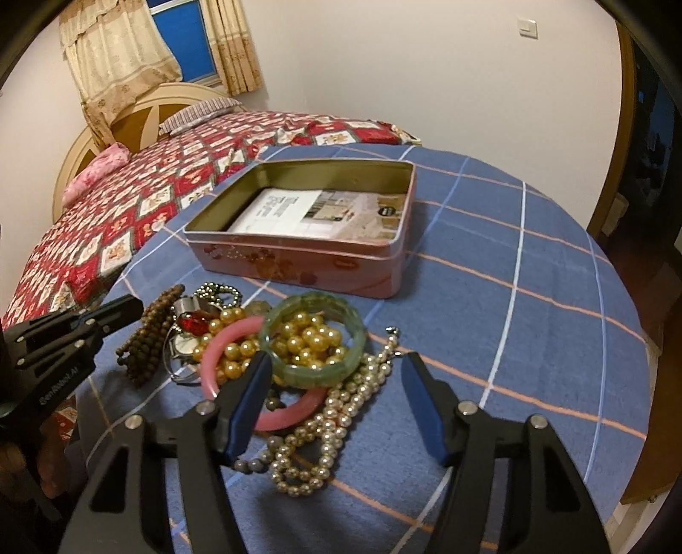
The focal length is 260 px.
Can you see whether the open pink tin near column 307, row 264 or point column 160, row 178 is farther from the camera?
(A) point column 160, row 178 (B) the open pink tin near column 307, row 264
A

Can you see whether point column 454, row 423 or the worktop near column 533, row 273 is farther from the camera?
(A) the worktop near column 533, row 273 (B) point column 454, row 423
A

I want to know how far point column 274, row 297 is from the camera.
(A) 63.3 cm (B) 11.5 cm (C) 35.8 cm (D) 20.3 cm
D

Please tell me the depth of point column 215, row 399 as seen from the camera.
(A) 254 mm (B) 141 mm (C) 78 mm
C

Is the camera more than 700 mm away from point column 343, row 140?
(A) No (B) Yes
A

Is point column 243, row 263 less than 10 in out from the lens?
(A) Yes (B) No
A

